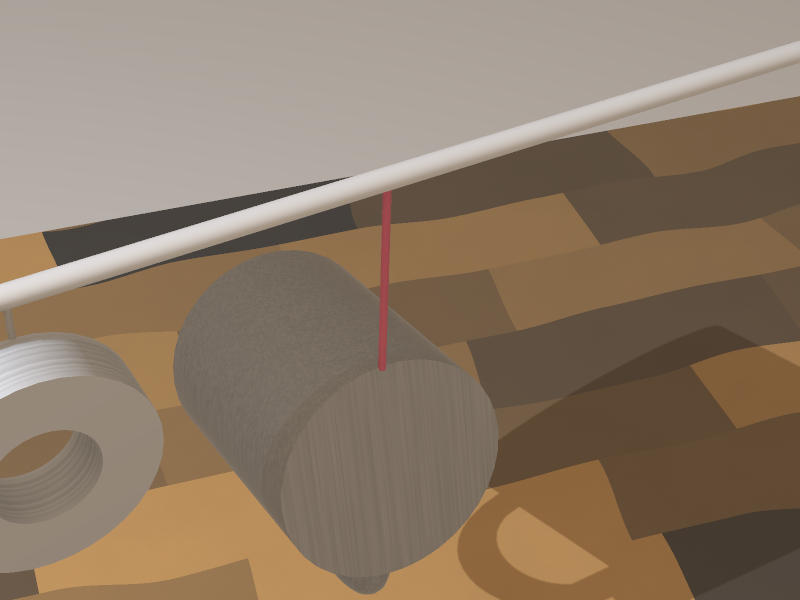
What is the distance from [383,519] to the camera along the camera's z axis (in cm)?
52.4

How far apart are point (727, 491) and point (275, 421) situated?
26.2cm

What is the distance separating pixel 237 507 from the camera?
2.230 feet

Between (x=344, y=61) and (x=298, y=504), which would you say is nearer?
(x=298, y=504)

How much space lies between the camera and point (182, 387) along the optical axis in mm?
569

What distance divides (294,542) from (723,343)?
1.051 ft

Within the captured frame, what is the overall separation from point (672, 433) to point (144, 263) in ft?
1.173

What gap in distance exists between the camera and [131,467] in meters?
0.443

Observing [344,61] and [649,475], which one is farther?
[344,61]

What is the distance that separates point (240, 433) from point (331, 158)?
5.723 ft

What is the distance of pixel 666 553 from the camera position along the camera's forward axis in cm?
66.7

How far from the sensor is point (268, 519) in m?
0.675

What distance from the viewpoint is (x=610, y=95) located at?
2392 mm

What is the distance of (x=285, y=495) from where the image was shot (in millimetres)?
501

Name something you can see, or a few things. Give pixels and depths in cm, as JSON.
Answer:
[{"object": "mug", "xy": [335, 415], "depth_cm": 49.8}]

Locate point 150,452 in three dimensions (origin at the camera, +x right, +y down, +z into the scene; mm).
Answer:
(-68, 41, 443)

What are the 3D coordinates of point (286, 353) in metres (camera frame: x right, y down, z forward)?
(-0.036, 0.017, 0.520)

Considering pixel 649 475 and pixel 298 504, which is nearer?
pixel 298 504
